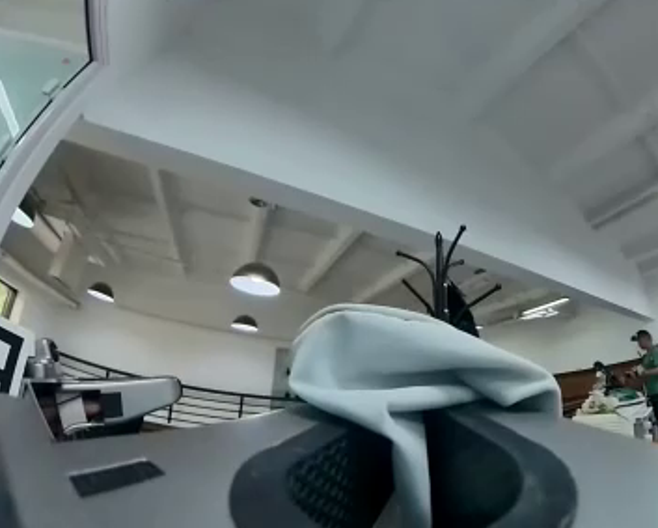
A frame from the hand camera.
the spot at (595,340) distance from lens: 3.96m
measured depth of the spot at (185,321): 6.18m
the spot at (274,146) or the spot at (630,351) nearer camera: the spot at (274,146)
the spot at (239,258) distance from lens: 5.80m
